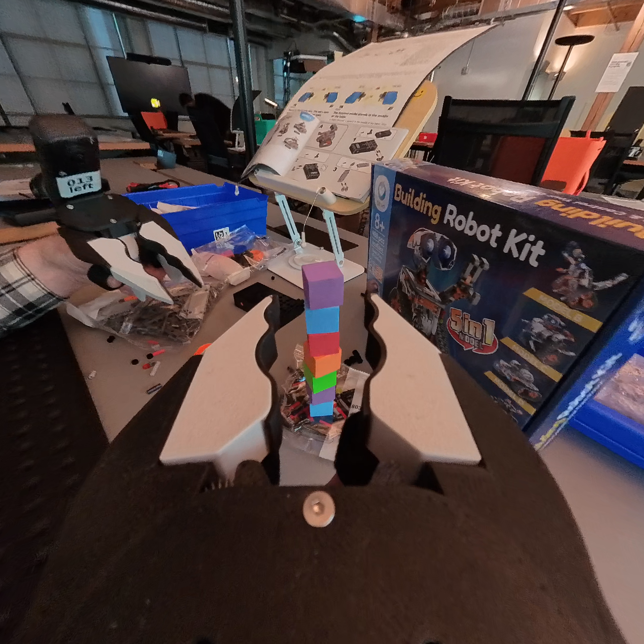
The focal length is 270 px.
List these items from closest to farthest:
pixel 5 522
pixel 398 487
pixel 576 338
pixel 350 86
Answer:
pixel 398 487 < pixel 576 338 < pixel 5 522 < pixel 350 86

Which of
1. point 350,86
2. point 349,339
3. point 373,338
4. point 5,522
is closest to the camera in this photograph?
point 373,338

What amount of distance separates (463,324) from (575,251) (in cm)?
11.5

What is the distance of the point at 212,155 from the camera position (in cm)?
264.8

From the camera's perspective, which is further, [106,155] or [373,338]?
[106,155]

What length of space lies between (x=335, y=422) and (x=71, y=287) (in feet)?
1.267

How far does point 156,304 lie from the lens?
42.6 centimetres

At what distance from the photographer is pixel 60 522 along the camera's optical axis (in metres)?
0.202

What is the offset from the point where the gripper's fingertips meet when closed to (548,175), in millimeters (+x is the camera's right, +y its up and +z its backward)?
(1131, 717, -1199)

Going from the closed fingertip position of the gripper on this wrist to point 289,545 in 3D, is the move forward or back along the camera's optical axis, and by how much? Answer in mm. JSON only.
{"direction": "back", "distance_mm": 108}

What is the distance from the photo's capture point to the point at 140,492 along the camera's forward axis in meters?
0.055

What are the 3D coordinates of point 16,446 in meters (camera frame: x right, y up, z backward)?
(-0.277, -0.113, -0.245)

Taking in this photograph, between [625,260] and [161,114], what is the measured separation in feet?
22.281

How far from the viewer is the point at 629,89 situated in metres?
2.690

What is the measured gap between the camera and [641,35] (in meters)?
3.704

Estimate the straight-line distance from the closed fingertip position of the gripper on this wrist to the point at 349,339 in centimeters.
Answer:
26.9

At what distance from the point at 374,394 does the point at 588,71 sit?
22.817 ft

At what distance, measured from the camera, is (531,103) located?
37.84 inches

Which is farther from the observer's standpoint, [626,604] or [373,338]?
[626,604]

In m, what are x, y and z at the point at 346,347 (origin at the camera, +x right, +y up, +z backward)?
(0.037, -0.038, -0.400)

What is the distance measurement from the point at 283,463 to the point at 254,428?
0.225 meters

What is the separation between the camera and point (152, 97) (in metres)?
4.929

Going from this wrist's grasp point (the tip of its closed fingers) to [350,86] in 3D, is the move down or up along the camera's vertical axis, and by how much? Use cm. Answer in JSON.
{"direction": "up", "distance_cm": 41.6}

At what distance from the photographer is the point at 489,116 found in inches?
41.30

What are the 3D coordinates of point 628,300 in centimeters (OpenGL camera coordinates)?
(16.6, 1.2, -14.7)

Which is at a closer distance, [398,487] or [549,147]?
[398,487]
